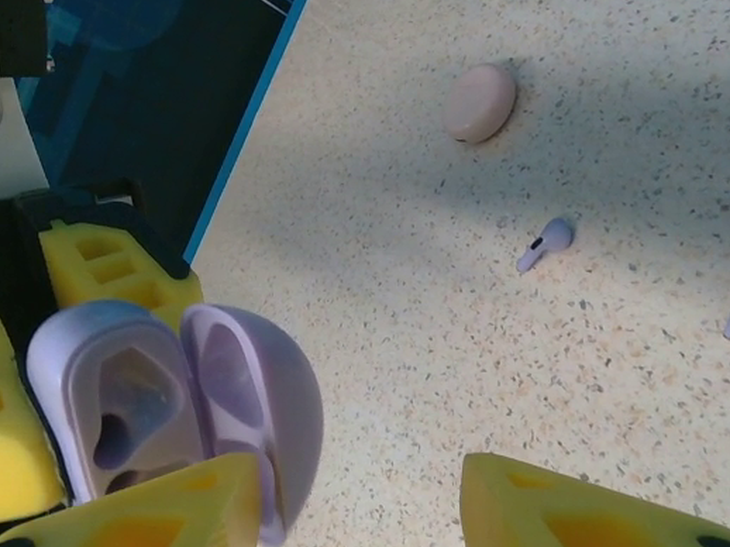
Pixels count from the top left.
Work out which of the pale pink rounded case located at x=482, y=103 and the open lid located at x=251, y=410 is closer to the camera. The open lid
